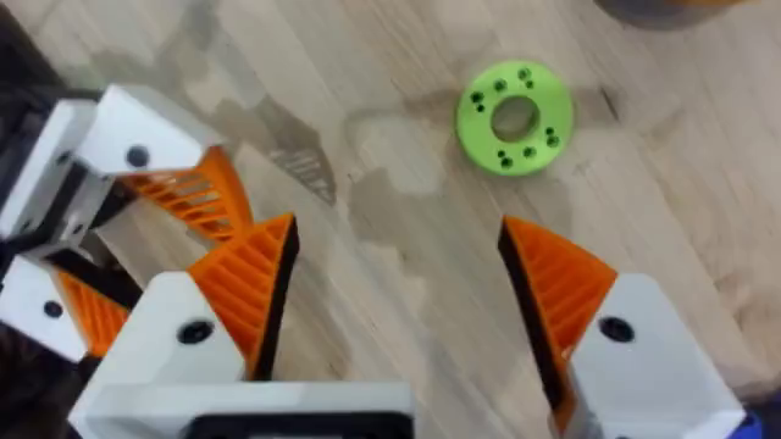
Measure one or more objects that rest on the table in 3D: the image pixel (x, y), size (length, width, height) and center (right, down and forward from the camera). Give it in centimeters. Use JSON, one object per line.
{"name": "green plastic ring", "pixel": [550, 133], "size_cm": [8.8, 8.7, 2.2], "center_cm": [10.0, -8.2, 36.2]}

